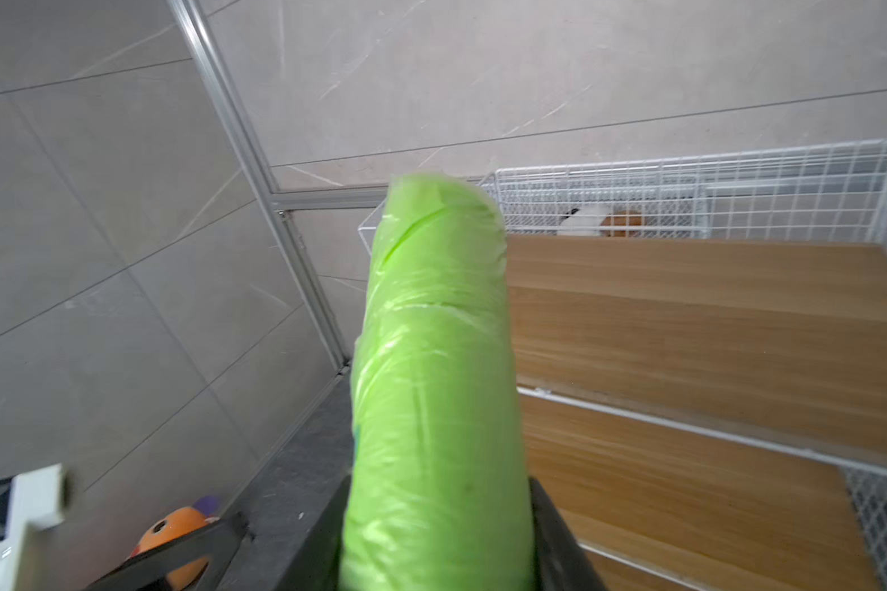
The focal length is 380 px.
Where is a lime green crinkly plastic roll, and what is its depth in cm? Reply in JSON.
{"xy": [438, 531], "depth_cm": 6.2}
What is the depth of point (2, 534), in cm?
20.1
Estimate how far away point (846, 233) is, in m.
0.403
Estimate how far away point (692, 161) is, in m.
0.436
